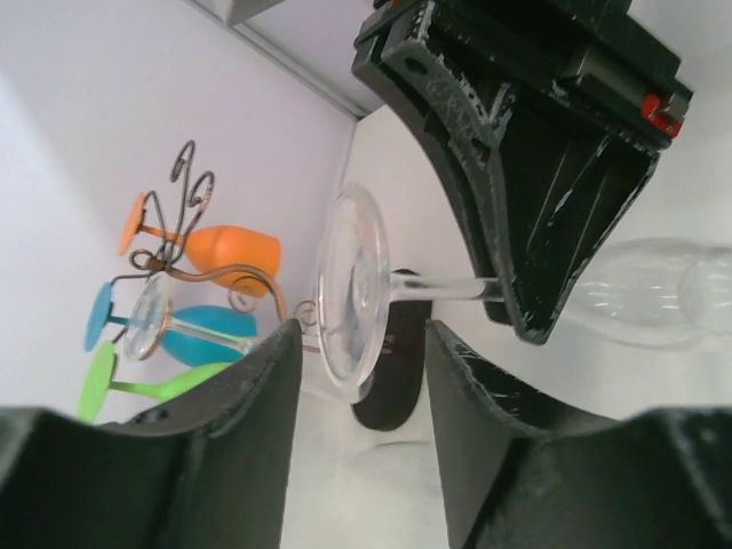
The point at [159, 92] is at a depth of 73.5 cm.
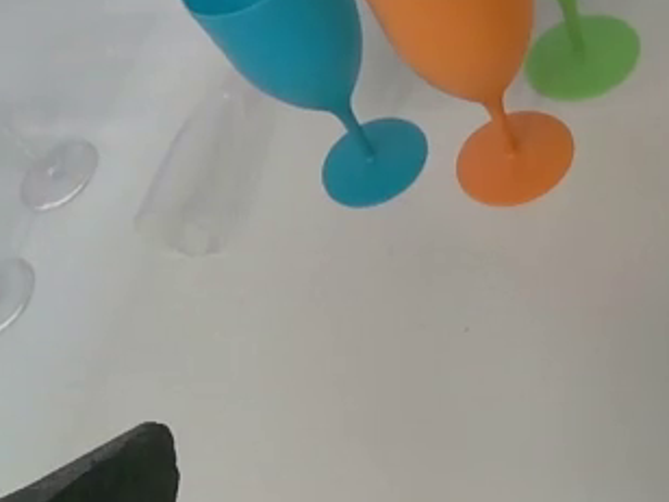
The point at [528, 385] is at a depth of 44.3 cm.
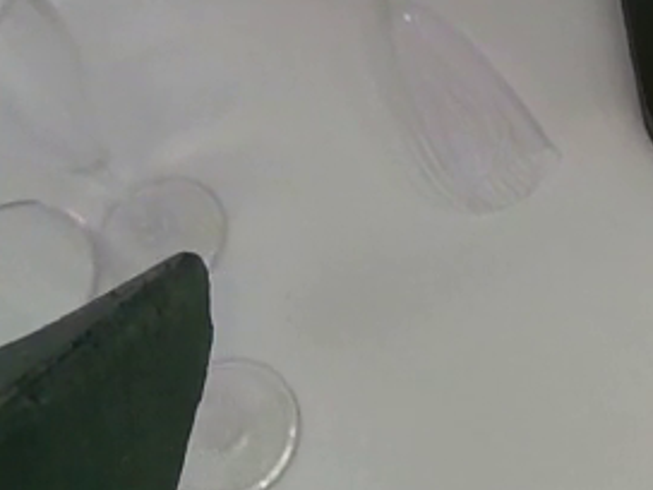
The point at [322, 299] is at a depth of 49.3 cm.
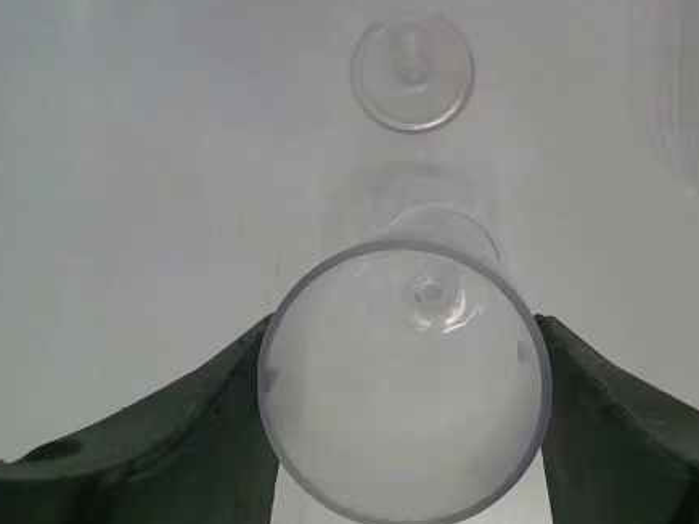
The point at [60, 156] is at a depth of 38.6 cm.
